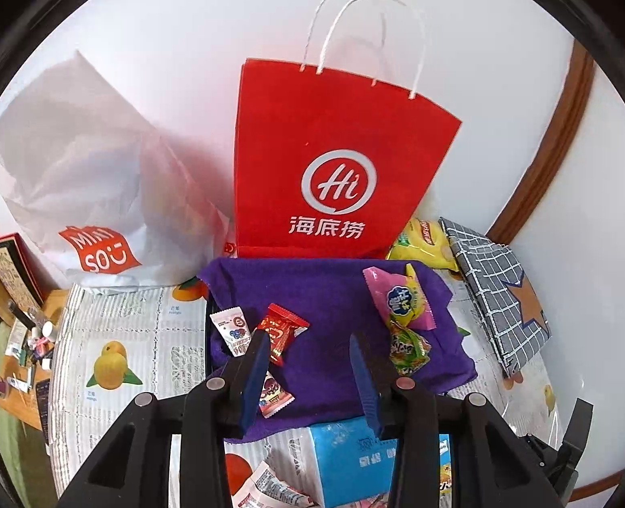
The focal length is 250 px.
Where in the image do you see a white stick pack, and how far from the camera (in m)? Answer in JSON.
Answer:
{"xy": [234, 326], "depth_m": 0.246}

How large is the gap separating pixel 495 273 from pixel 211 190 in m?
0.611

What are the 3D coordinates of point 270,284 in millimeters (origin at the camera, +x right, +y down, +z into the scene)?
(-58, 41, 334)

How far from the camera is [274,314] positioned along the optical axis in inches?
11.56

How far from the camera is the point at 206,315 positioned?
254 millimetres

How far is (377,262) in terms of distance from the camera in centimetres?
36.7

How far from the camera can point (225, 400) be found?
6.8 cm

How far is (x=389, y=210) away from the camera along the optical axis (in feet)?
0.989

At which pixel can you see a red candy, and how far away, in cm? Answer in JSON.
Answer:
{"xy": [283, 330], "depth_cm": 27.4}

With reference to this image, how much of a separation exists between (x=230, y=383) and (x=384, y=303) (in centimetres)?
27.0

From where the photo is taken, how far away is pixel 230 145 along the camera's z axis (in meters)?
0.319

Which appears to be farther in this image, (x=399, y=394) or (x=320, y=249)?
(x=320, y=249)

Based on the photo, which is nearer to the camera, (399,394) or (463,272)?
(399,394)

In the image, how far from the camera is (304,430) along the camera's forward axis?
0.193 m

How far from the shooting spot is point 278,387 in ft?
0.755

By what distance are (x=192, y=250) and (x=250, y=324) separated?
0.384 ft

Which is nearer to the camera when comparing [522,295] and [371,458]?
[371,458]

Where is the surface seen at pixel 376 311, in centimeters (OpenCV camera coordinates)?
(9.2, 8.2, 34.1)

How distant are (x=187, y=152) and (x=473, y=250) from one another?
0.600m
